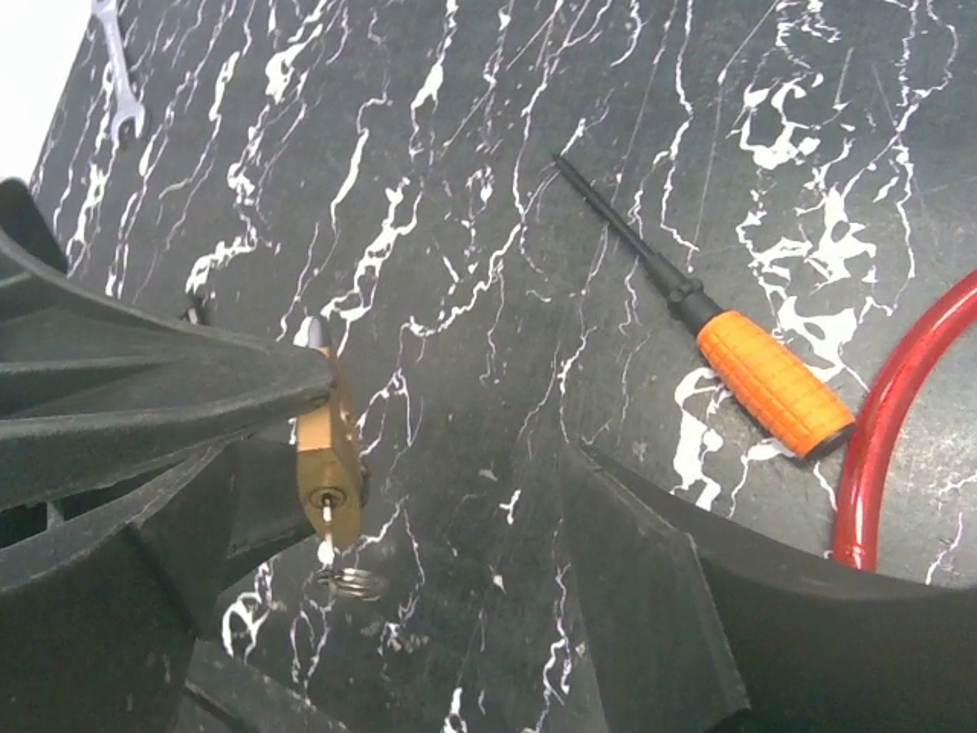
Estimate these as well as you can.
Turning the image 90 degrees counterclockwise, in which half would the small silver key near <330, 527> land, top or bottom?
bottom

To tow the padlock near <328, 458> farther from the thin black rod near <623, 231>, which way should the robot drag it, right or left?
left

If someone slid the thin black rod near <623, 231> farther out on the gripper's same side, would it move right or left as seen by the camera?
right

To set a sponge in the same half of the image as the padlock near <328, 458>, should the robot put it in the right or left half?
left

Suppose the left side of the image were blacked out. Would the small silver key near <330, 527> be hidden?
yes

